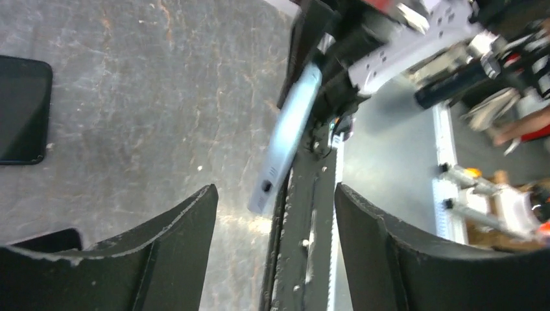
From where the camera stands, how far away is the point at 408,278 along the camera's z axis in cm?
6.6

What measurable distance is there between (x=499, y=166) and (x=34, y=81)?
12.116 ft

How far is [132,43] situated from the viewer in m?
0.479

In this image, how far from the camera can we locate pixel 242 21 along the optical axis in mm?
627

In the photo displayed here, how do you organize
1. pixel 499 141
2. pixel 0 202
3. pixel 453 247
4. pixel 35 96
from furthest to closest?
pixel 499 141 → pixel 35 96 → pixel 0 202 → pixel 453 247

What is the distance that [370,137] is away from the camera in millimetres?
718

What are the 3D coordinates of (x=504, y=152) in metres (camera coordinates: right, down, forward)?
(2.525, -0.039, 3.105)

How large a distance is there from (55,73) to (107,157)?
14.5cm

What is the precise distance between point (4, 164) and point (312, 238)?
47.1 centimetres

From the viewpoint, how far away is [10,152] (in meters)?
0.344

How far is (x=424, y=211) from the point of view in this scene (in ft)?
2.410

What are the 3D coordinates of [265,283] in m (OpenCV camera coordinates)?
(-0.023, 0.213, 0.466)

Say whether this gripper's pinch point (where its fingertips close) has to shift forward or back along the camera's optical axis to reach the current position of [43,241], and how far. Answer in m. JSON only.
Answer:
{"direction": "forward", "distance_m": 0.187}

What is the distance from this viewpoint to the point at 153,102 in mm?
467

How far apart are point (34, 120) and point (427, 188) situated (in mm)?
854

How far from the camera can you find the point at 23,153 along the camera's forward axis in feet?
1.152

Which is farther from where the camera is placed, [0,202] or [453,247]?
[0,202]

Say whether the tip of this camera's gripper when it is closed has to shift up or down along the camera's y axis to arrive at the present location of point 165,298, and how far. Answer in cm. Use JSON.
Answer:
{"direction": "down", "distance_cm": 2.2}

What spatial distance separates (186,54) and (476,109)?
322.8 cm

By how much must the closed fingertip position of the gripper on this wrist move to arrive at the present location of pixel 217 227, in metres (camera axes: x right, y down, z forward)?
(-0.099, 0.098, 0.306)

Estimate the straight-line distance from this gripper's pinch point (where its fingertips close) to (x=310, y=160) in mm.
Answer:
450

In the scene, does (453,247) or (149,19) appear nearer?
(453,247)

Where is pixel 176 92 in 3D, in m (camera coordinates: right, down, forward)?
(-0.181, -0.113, 0.493)

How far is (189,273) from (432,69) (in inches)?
38.14

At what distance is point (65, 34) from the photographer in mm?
430

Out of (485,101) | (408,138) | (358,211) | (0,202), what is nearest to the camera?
(358,211)

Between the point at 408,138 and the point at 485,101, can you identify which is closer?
the point at 408,138
